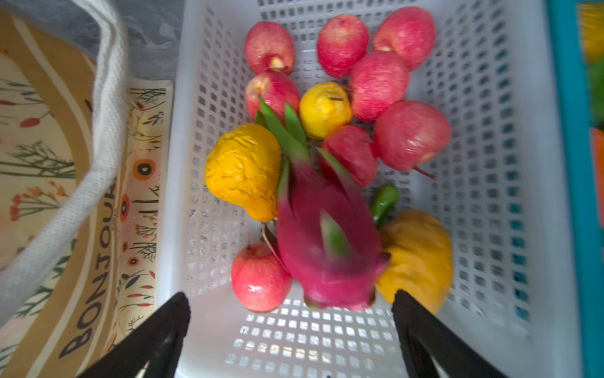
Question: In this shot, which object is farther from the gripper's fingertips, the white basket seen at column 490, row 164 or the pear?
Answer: The white basket.

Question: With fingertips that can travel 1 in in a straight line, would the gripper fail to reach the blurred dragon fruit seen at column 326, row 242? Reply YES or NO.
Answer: YES.

